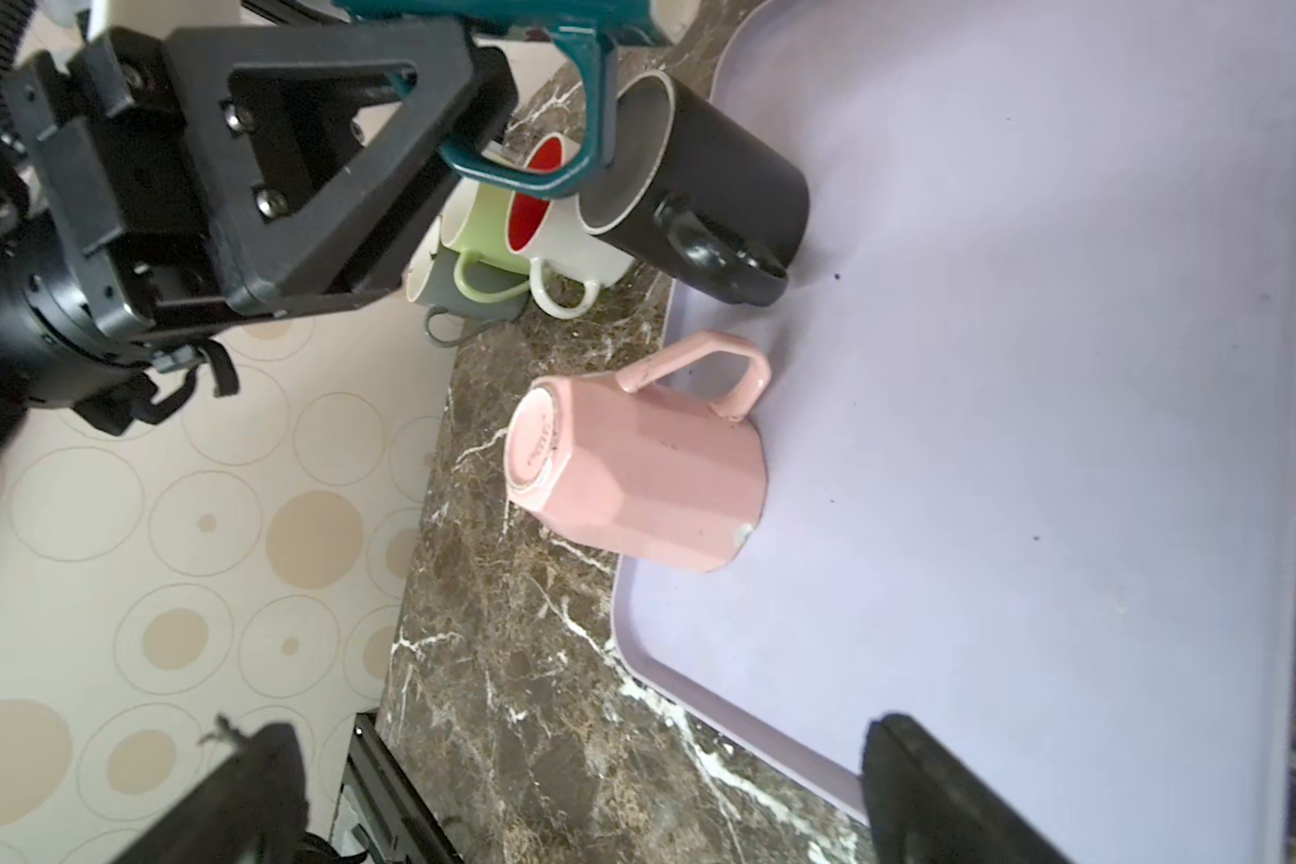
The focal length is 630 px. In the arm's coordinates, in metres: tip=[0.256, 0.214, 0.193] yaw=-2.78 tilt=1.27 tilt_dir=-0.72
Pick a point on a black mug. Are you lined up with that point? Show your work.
Black mug: pixel (697, 203)
Going straight down, the gripper lands at: (1095, 764)
Gap right in the picture ≈ -0.055 m
Gap up in the picture ≈ 0.214 m
Picture right, in the arm's axes = (cos(yaw), sin(yaw)) = (cos(-2.78), sin(-2.78)) = (-0.935, -0.354)
Picture up, in the arm's axes = (-sin(yaw), cos(yaw)) = (0.354, -0.935)
Move = gap right × picture right + gap up × picture up = -0.055 × (-0.935, -0.354) + 0.214 × (0.354, -0.935) = (0.127, -0.181) m
New position = tip + move = (0.256, 0.214) + (0.127, -0.181) = (0.383, 0.033) m
Length of the move = √(0.127² + (-0.181)²) = 0.221 m
Lined up (within 0.02 m)? 0.221 ≥ 0.02, so no
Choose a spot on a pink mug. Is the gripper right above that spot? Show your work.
Pink mug: pixel (629, 463)
Going straight down, the gripper lands at: (1095, 764)
Gap right in the picture ≈ -0.103 m
Gap up in the picture ≈ 0.107 m
Picture right, in the arm's axes = (cos(yaw), sin(yaw)) = (cos(-2.78), sin(-2.78)) = (-0.935, -0.354)
Picture up, in the arm's axes = (-sin(yaw), cos(yaw)) = (0.354, -0.935)
Move = gap right × picture right + gap up × picture up = -0.103 × (-0.935, -0.354) + 0.107 × (0.354, -0.935) = (0.134, -0.064) m
New position = tip + move = (0.256, 0.214) + (0.134, -0.064) = (0.390, 0.150) m
Length of the move = √(0.134² + (-0.064)²) = 0.148 m
Lined up (within 0.02 m)? 0.148 ≥ 0.02, so no
